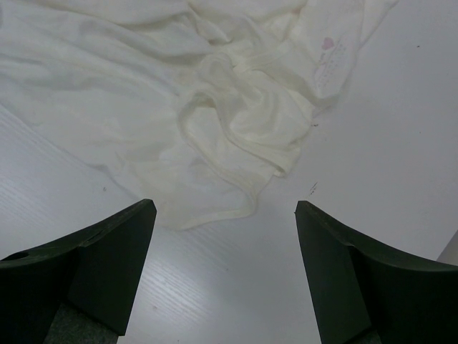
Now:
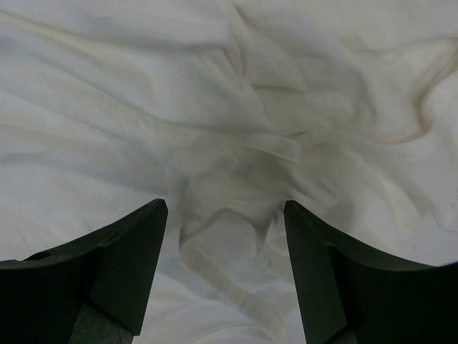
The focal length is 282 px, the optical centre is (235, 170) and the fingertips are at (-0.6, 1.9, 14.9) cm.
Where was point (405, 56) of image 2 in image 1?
[274, 22]
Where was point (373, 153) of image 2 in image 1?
[267, 62]
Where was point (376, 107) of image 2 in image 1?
[260, 35]
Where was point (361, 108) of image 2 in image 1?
[254, 41]
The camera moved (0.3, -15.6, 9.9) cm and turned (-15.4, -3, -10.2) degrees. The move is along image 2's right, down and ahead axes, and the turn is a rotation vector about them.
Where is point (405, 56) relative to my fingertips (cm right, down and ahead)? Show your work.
In image 1: (274, 22)
Lens distortion: small
With the camera's turn undone = (274, 22) rotated by (15.4, 3, 10.2) degrees = (338, -82)
Shift in y = -82 - 56 = -138 px
Pixels from centre = -82 - 170 = -252 px
Depth = (focal length * move down - pixels from centre * move ahead) / shift = (282 * (-15.6) - (-252) * 9.9) / (-138) = (-4399.2 - (-2494.8)) / (-138) = -1904.4 / (-138) = 13.8 cm
Right of the camera = (x - centre x) * depth / focal length = (405 - 235) * 13.8 / 282 = 8.3 cm
Down from the camera = (y - centre y) * depth / focal length = (56 - 170) * 13.8 / 282 = -5.6 cm
Offset = (right, down, depth) - fingertips = (8.3, -5.6, 13.8) - (-0.6, 1.9, 14.9) = (8.9, -7.5, -1.1) cm
Is that point where the fingertips would close? no
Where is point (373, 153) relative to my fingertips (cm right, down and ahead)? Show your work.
In image 1: (267, 62)
Lens distortion: small
With the camera's turn undone = (267, 62) rotated by (15.4, 3, 10.2) degrees = (318, -28)
Shift in y = -28 - 153 = -181 px
Pixels from centre = -28 - 170 = -198 px
Depth = (focal length * move down - pixels from centre * move ahead) / shift = (282 * (-15.6) - (-198) * 9.9) / (-181) = (-4399.2 - (-1960.2)) / (-181) = -2439 / (-181) = 13.5 cm
Right of the camera = (x - centre x) * depth / focal length = (373 - 235) * 13.5 / 282 = 6.6 cm
Down from the camera = (y - centre y) * depth / focal length = (153 - 170) * 13.5 / 282 = -0.8 cm
Offset = (right, down, depth) - fingertips = (6.6, -0.8, 13.5) - (-0.6, 1.9, 14.9) = (7.2, -2.7, -1.4) cm
Is that point where the fingertips would close? no
